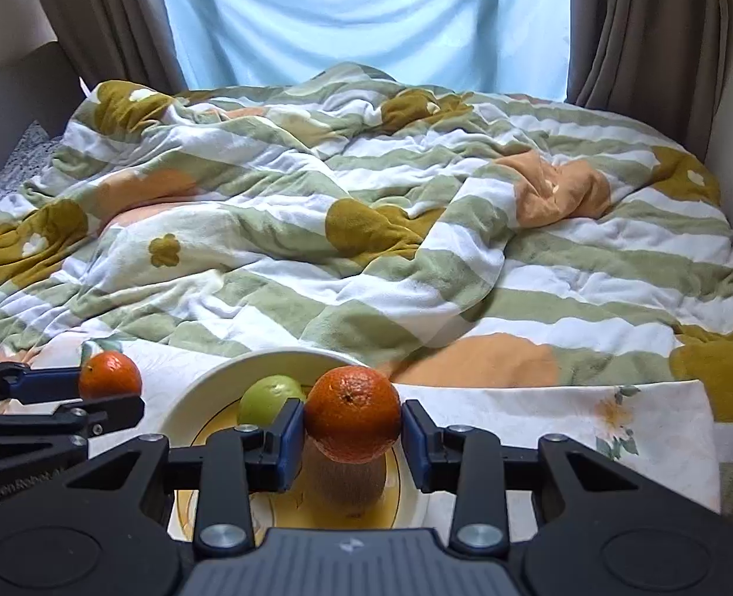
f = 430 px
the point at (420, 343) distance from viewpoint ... 525 mm
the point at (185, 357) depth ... 373 mm
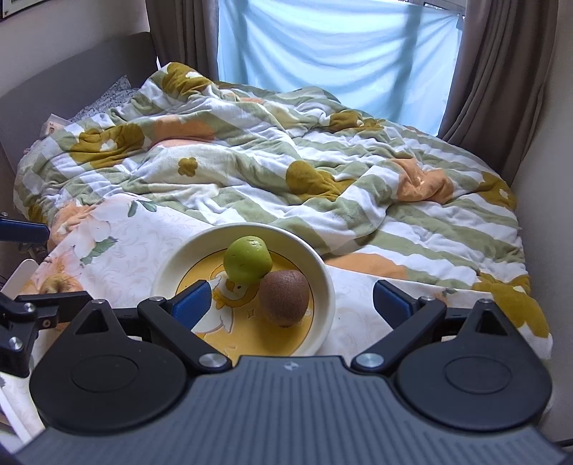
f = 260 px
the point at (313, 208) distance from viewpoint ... 588 mm
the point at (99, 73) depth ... 942 mm
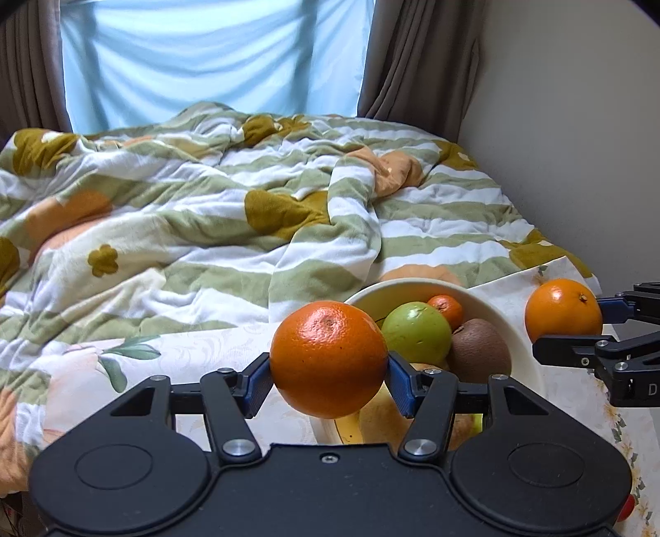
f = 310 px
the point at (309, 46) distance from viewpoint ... 955 mm
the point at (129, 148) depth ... 555 mm
